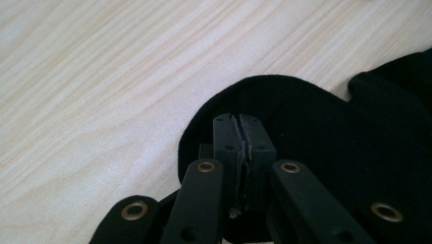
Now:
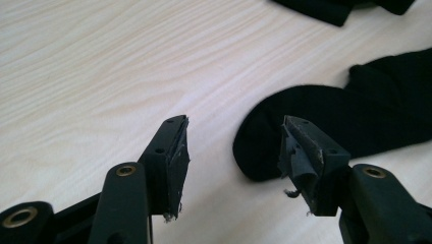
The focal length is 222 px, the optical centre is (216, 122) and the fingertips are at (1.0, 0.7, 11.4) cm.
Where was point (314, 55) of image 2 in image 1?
[333, 51]
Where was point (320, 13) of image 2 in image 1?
out of view
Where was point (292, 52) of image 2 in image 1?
[300, 48]
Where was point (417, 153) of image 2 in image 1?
out of view
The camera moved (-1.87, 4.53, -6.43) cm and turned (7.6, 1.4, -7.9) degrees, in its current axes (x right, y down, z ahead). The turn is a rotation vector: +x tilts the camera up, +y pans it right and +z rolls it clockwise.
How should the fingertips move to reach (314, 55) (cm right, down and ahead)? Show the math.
Match in image 1: (333, 51)
Lens distortion: small
With the camera's turn undone = (333, 51) rotated by (-7.6, -1.4, 7.9) degrees = (329, 98)
Disparity in y = 98 - 55 = 43 px
Pixels from centre = 98 - 122 = -24 px
Depth = (focal length · move down - pixels from centre · move ahead) / disparity = (222 · 4.53 - (-24) · (-6.43)) / 43 = (1005.66 - 154.32) / 43 = 851.34 / 43 = 19.8 cm
Right of the camera = (x - centre x) · depth / focal length = (314 - 216) · 19.8 / 222 = 8.7 cm
Down from the camera = (y - centre y) · depth / focal length = (55 - 122) · 19.8 / 222 = -6.0 cm
Offset = (right, down, depth) - fingertips = (8.7, -6.0, 19.8) - (1.0, 0.7, 11.4) = (7.7, -6.7, 8.4) cm
Between the fingers? no
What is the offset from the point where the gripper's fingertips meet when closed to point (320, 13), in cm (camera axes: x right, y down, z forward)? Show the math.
Match in image 1: out of view, so can't triangulate
Estimated depth ≈ 21.4 cm
Right of the camera ≈ 10.2 cm
Down from the camera ≈ -10.6 cm
Offset = (right, down, depth) - fingertips = (10.2, -10.6, 21.4) - (1.0, 0.7, 11.4) = (9.2, -11.3, 10.0) cm
Between the fingers? no
